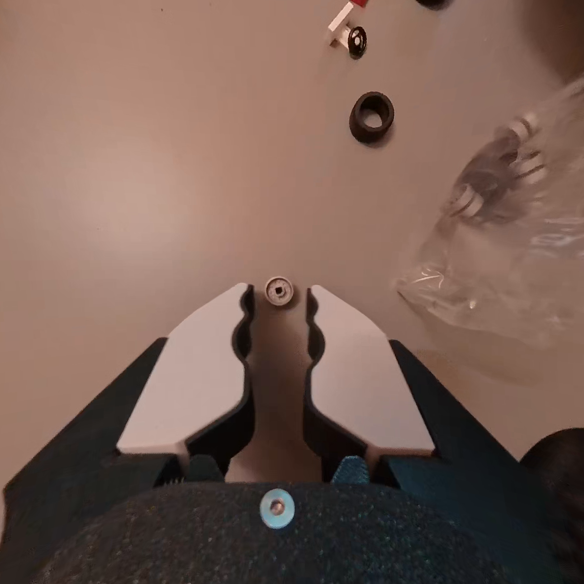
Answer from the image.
> is the camera less than 0.23 metres away from the bag at pixel (533,226)
Return a boolean.
True
> For this image, determine the depth of the loose black tyre at pixel (371,119).
Roughly 0.159 metres
> How long would a straight line from the bag at pixel (533,226) to point (316,303) be?
Roughly 0.093 metres
> Are the camera and point (316,303) separated by more than 0.2 metres? Return a boolean.
False
> So how far is the small grey round wheel hub at pixel (279,292) from the loose black tyre at pixel (371,119)?
Roughly 0.103 metres
> How far back from the lens is the small grey round wheel hub at pixel (279,292)?
Roughly 0.149 metres
> I'd like the distance from the camera to point (380,465).
Roughly 0.061 metres
> Nearer to camera: point (560,167), or point (459,20)?
Point (560,167)
